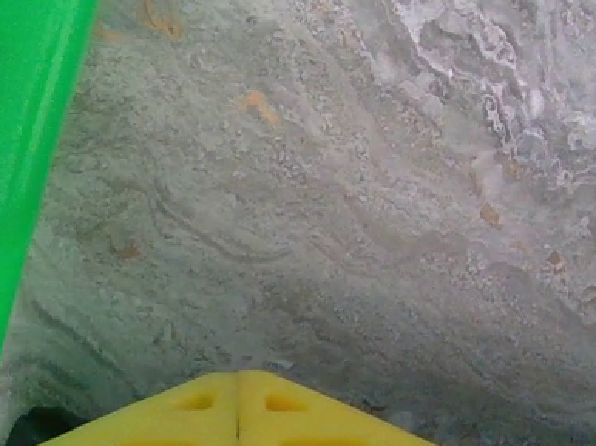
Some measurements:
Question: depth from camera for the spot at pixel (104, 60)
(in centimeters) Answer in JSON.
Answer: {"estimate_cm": 17.6}

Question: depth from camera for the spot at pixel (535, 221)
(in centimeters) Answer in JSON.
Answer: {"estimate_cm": 23.8}

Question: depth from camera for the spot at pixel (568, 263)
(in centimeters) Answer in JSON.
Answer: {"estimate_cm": 24.6}

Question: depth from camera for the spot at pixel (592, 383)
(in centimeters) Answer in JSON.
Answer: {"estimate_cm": 25.9}

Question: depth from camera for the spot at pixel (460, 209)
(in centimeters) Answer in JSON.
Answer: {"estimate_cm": 22.6}

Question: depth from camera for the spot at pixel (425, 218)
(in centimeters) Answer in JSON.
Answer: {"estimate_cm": 22.2}

